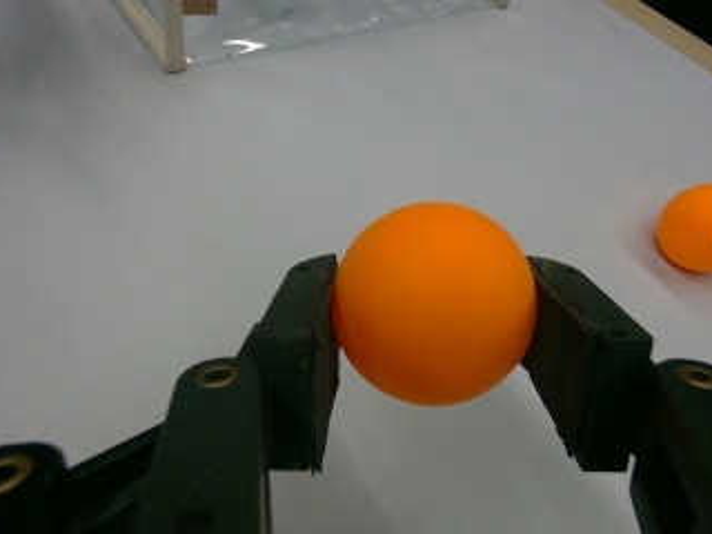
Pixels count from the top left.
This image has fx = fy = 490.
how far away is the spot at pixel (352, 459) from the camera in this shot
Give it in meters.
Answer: It's 0.154 m away.
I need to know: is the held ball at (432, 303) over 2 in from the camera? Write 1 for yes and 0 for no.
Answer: 1
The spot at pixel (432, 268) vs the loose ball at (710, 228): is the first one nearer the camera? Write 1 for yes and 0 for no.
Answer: 1
